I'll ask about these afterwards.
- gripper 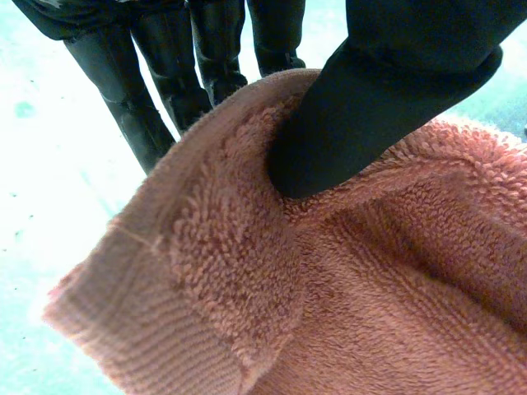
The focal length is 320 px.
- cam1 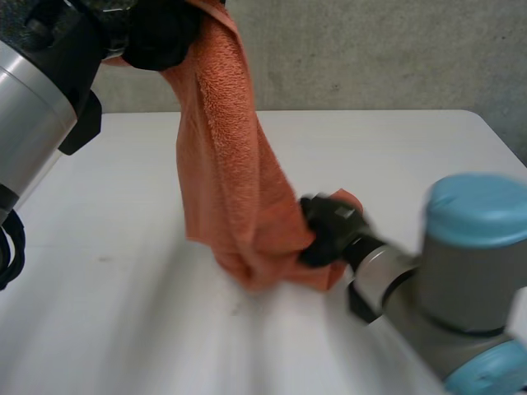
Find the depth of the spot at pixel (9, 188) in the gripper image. about 58.4 cm
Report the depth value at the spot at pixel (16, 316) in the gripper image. about 58.0 cm
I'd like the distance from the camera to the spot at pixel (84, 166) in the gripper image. about 62.5 cm
